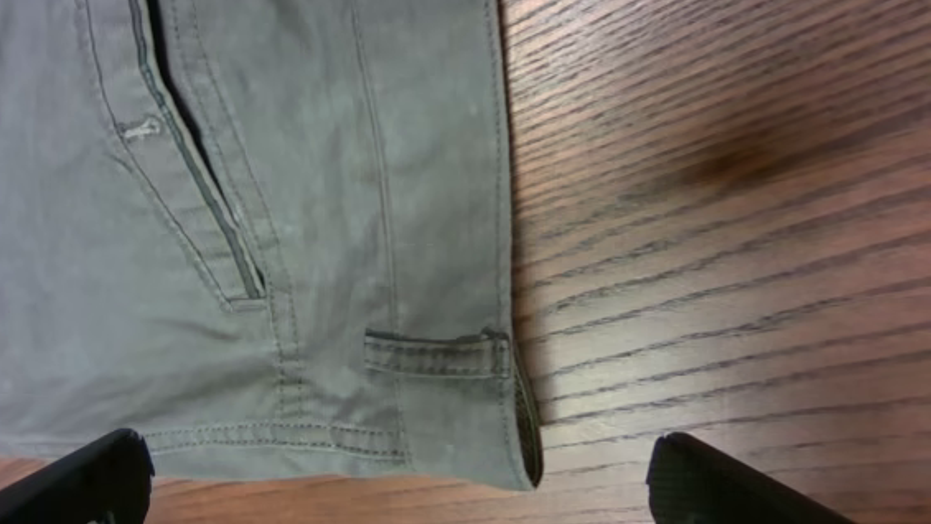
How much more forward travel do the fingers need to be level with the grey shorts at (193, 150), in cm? 11.8 centimeters
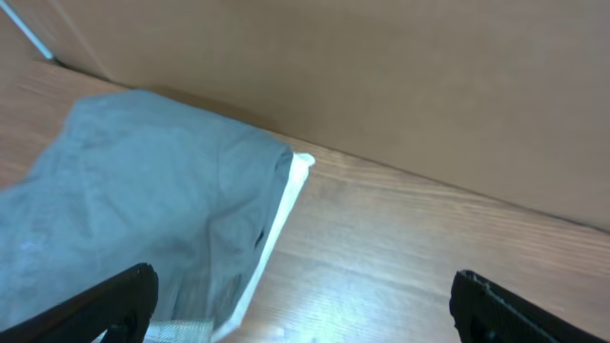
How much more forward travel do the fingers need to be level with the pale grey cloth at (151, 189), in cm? 20.5 centimeters
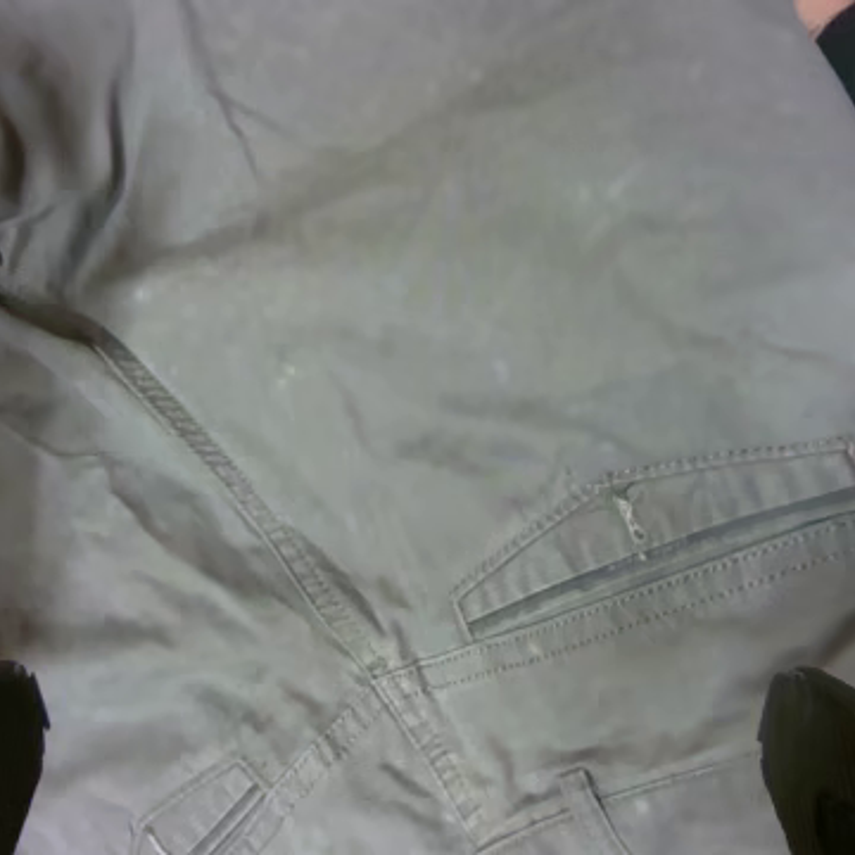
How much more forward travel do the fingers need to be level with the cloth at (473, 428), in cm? 17.2 centimeters
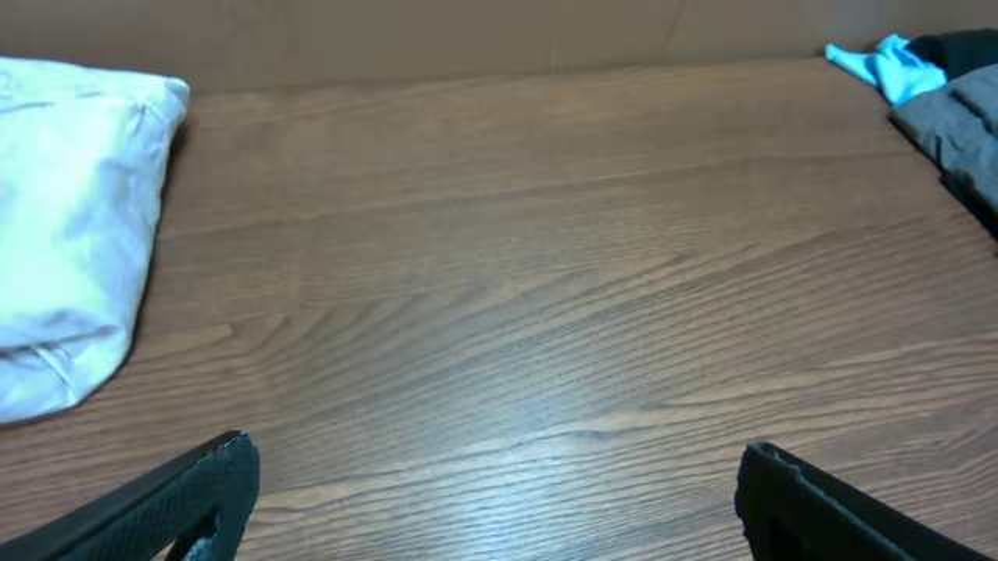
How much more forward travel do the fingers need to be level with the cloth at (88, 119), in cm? 28.9 centimeters
